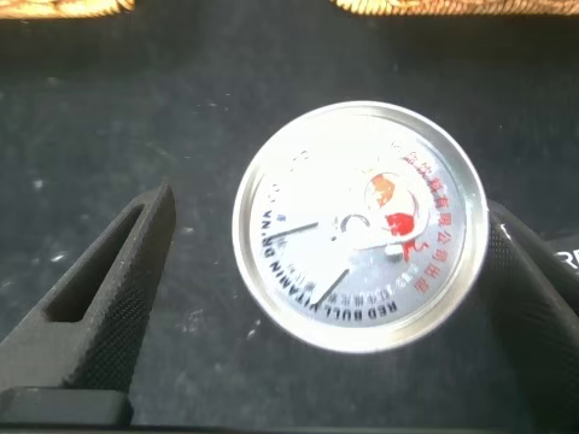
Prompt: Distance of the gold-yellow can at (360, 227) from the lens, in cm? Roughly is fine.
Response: Maybe 9 centimeters.

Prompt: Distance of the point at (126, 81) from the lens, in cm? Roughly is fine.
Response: Maybe 18 centimeters.

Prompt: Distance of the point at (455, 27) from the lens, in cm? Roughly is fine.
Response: Maybe 17 centimeters.

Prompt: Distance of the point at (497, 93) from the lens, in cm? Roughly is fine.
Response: Maybe 17 centimeters.

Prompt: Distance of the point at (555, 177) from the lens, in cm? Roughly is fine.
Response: Maybe 17 centimeters.

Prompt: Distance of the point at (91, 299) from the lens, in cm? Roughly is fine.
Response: Maybe 9 centimeters.

